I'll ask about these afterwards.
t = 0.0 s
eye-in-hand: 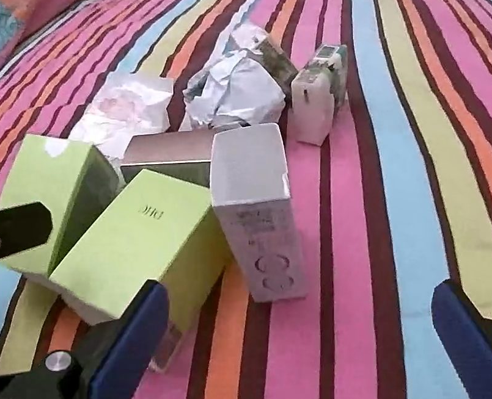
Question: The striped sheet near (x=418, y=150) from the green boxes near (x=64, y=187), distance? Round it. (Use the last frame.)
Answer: 24 cm

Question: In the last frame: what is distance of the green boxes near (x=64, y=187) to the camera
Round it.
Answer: 19 cm

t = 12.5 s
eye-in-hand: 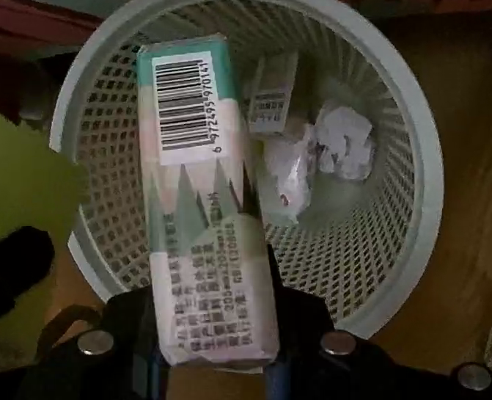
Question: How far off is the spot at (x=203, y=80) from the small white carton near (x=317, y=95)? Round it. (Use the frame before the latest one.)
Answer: 8 cm

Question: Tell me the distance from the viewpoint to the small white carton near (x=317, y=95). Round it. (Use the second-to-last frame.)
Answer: 24 cm

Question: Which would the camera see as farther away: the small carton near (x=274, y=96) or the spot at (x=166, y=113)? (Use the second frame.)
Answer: the small carton near (x=274, y=96)

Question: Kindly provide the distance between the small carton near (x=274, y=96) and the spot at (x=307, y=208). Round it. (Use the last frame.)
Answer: 11 cm

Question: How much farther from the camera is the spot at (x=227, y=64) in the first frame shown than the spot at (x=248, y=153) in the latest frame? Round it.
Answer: 15 cm

